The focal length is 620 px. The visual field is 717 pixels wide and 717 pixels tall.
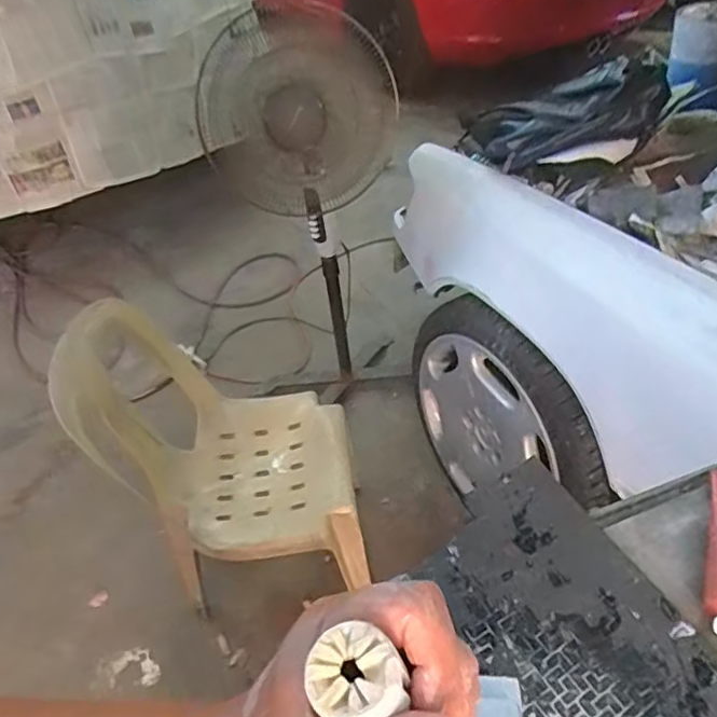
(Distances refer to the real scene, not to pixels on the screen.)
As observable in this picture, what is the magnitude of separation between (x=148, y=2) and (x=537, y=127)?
4.574 ft

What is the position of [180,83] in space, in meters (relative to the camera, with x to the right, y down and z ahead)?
(-0.614, -0.948, 2.149)

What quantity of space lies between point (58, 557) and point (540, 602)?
5.379 feet

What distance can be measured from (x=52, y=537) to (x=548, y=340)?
1.491m

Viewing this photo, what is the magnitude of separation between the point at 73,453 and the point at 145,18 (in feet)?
4.414

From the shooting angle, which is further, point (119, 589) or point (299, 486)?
point (119, 589)

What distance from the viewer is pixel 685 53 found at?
1298mm

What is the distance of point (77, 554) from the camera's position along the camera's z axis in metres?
1.751

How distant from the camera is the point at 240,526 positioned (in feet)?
4.022

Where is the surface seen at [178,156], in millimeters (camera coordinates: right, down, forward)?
(-688, -769, 2376)

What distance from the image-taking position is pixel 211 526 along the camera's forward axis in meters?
1.208

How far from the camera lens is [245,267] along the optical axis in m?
2.427

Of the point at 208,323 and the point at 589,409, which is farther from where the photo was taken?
the point at 208,323

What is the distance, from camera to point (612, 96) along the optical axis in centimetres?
107.7

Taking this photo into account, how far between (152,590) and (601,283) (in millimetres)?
1384

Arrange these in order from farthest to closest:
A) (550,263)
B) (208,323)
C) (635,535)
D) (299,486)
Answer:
(208,323) → (299,486) → (550,263) → (635,535)

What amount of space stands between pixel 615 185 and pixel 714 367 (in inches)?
14.43

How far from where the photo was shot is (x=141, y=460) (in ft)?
3.936

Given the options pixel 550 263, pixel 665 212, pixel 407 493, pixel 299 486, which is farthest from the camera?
pixel 407 493

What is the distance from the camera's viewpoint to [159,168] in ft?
7.887

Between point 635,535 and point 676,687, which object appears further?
point 635,535

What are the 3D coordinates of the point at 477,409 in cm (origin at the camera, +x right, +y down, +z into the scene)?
(27.8, 11.9, 146.2)

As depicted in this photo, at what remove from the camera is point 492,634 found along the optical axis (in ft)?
1.679
